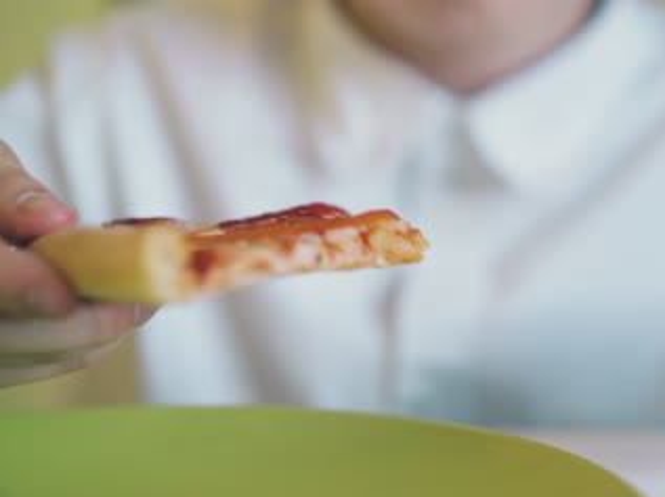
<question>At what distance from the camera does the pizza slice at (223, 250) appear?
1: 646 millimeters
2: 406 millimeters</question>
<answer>1</answer>
